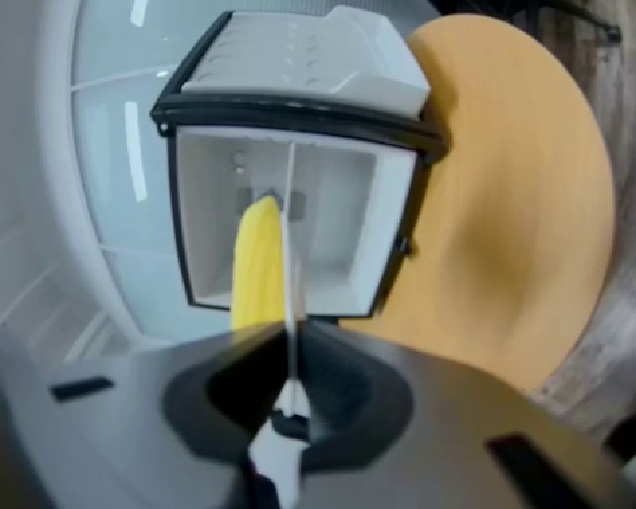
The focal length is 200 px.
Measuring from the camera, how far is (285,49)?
237 millimetres

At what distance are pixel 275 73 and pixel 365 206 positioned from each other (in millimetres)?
360

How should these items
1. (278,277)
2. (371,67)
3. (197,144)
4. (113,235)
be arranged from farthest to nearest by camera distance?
(113,235), (197,144), (371,67), (278,277)

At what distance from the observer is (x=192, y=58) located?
0.205m

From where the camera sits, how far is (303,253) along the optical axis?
0.613 meters

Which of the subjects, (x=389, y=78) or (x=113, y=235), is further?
(x=113, y=235)

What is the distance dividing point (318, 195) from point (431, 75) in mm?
379

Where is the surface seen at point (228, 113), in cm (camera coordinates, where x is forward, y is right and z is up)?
(21.5, -11.7, 18.9)

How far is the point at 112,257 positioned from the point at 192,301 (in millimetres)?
1387

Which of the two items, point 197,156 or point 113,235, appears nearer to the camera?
point 197,156

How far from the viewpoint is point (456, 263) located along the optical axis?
0.289 meters

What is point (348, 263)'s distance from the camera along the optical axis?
23.99 inches

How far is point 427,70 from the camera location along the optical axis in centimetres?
28.6

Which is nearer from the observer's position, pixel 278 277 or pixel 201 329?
pixel 278 277

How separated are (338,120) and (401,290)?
35.6 centimetres

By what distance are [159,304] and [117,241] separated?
2.015 feet

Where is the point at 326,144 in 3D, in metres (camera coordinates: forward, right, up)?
(0.295, 0.017, 0.175)

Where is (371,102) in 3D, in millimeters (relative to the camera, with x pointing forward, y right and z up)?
(236, 81, 209)

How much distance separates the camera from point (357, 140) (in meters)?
0.285

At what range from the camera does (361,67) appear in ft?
0.777

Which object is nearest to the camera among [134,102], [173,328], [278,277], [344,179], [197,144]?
[278,277]

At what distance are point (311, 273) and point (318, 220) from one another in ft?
0.493

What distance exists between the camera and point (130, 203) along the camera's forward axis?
0.868 m
